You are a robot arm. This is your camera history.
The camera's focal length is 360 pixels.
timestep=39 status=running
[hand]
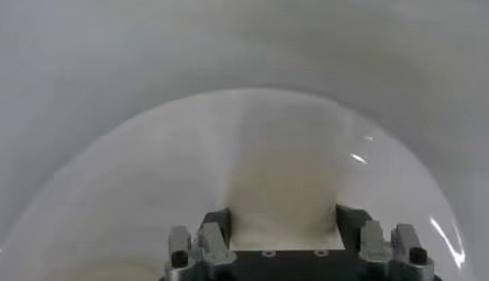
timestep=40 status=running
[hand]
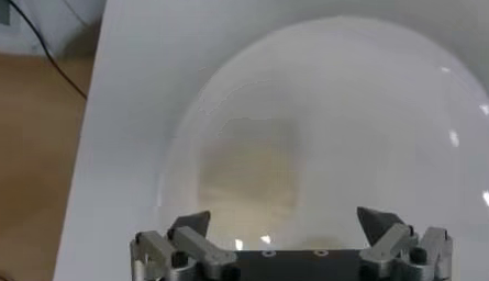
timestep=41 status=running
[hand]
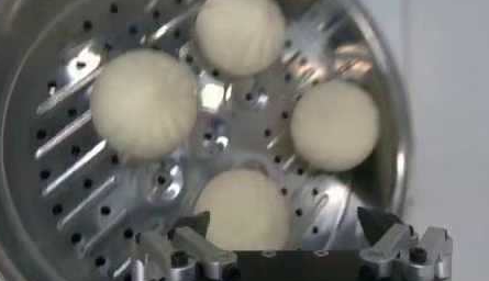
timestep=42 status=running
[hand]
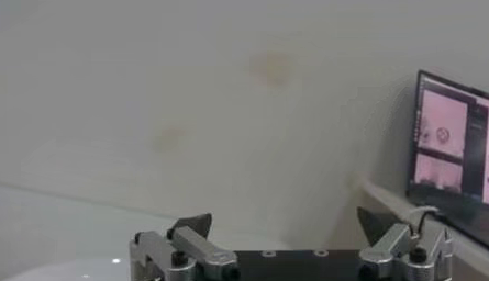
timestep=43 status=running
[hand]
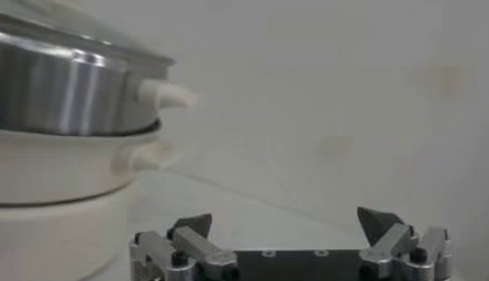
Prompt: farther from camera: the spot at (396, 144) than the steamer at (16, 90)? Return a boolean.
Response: True

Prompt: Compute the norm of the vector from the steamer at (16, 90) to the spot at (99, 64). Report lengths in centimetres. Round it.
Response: ~6 centimeters.

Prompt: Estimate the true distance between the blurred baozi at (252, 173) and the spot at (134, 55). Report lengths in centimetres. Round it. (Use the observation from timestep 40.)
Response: ~13 centimeters.

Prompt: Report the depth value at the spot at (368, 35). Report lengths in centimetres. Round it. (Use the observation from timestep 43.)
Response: ~64 centimeters.

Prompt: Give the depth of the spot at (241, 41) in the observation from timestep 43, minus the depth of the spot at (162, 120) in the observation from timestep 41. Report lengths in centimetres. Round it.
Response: 44 centimeters.

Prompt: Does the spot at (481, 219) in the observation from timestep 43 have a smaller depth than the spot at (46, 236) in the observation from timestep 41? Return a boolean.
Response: False

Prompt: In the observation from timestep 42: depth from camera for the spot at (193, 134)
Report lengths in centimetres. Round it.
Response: ~67 centimeters.

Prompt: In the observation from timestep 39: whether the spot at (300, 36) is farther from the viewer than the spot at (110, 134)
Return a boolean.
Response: True

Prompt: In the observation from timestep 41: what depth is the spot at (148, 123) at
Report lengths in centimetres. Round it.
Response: ~24 centimeters.

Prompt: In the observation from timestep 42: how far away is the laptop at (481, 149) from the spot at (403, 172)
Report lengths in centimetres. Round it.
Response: ~16 centimeters.

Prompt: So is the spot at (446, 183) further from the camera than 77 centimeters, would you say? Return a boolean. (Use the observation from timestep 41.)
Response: False

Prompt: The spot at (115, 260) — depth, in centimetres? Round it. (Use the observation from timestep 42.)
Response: ~47 centimeters.

